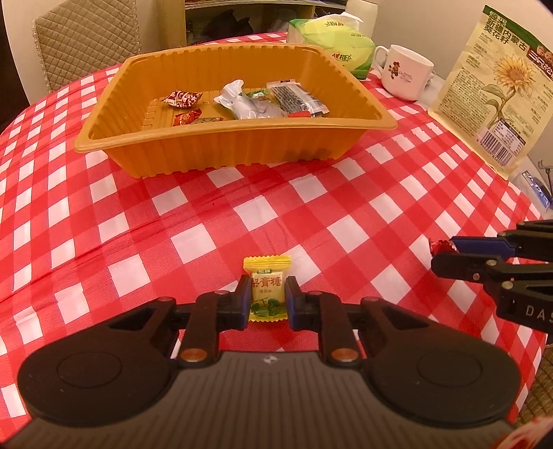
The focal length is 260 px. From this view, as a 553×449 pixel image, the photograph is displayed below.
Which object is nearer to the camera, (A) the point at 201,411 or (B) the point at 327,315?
(A) the point at 201,411

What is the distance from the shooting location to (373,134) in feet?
0.94

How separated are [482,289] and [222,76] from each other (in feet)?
1.30

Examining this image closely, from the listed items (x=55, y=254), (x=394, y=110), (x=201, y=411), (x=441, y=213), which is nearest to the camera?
(x=201, y=411)

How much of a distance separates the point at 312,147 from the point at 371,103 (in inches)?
2.97

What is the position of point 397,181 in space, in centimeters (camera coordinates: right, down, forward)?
(13.5, -3.8, 24.7)

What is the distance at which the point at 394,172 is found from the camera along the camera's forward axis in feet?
0.83

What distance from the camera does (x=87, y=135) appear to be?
15.8cm

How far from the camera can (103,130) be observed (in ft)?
0.60

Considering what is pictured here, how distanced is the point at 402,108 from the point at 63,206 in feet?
1.58

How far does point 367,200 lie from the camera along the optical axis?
0.23 metres

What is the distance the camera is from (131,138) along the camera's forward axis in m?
0.15

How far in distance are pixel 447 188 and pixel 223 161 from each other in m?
0.26

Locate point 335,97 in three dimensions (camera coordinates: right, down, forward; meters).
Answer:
(0.077, -0.141, 0.271)

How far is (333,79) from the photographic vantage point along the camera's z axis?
10.68 inches

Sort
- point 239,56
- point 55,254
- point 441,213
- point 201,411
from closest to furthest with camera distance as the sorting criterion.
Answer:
point 201,411 < point 55,254 < point 441,213 < point 239,56

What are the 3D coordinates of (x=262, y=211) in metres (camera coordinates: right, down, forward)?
(-0.006, -0.006, 0.208)

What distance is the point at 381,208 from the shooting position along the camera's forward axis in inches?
8.81

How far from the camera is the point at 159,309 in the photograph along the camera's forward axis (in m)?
0.08

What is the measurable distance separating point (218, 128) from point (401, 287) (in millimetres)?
183

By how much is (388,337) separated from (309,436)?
1.60 inches

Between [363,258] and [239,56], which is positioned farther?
[239,56]

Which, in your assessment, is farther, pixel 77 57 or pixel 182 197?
pixel 77 57
